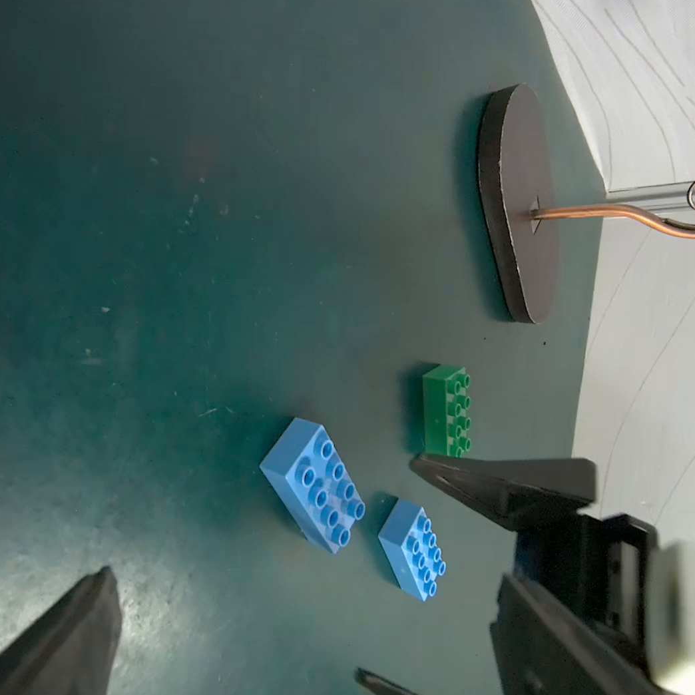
If the camera may only move in a straight line, which of the green studded plastic brick at pixel (446, 385) or the blue brick at pixel (304, 468) is the shorter trip to bump? Answer: the blue brick
Would shifting the blue brick at pixel (304, 468) to the right, in the camera's view, reduce its clearance from the green studded plastic brick at pixel (446, 385)? Answer: yes
Would pulling the blue brick at pixel (304, 468) toward the green studded plastic brick at pixel (446, 385) mean dragging it to the left in the image? Answer: no
Suppose a laser rangefinder on the camera measures both. Which reflection returns sooner, the green studded plastic brick at pixel (446, 385) or the blue brick at pixel (304, 468)? Answer: the blue brick
